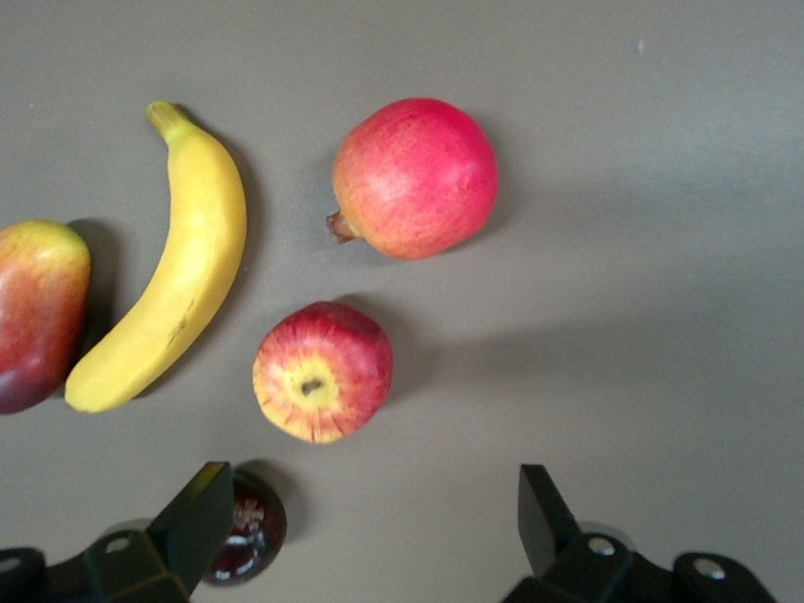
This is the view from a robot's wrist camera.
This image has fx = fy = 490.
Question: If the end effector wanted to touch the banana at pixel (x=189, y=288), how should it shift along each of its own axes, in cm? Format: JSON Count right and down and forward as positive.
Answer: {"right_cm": -10.7, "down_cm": -6.3, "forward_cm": 10.3}

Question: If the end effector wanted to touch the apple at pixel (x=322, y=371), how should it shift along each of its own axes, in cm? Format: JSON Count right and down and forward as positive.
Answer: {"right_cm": -3.0, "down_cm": -2.5, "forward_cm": 7.2}

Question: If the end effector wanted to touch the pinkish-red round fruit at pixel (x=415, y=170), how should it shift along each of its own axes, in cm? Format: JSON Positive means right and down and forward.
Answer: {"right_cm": 1.4, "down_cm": -11.6, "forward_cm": 5.1}

